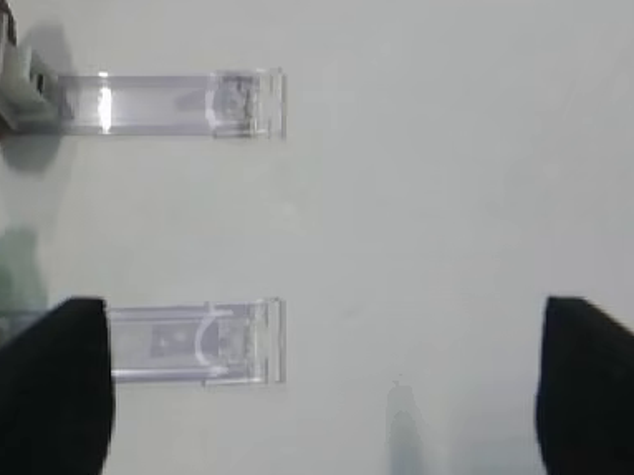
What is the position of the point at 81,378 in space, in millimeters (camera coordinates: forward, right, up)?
(109, -31, -18)

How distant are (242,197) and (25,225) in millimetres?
108

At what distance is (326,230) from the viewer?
40.5 centimetres

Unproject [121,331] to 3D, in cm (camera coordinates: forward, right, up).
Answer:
(38.8, -9.2, -4.4)

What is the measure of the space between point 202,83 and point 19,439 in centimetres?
35.7

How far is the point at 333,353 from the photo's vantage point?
0.386 m

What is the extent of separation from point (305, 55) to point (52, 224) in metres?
0.159

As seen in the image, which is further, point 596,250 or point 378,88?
point 378,88

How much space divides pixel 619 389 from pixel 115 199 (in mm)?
345

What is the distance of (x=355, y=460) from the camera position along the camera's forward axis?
0.370 m

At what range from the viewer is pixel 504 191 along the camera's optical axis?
41.3cm

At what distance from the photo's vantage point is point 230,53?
1.432 ft

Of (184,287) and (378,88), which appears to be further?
(378,88)

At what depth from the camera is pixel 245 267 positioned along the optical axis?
1.308ft

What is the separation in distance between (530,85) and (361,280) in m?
0.144

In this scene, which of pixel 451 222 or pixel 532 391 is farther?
pixel 451 222

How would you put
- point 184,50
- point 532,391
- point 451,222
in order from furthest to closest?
point 184,50 > point 451,222 > point 532,391

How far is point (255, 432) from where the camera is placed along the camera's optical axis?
374mm

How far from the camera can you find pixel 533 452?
1.222 ft

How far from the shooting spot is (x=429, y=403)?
1.243 ft

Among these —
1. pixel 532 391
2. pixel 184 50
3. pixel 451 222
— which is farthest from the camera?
pixel 184 50

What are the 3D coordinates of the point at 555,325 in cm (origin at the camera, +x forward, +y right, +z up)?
(11.4, 3.3, -1.2)

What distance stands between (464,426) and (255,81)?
0.205 metres
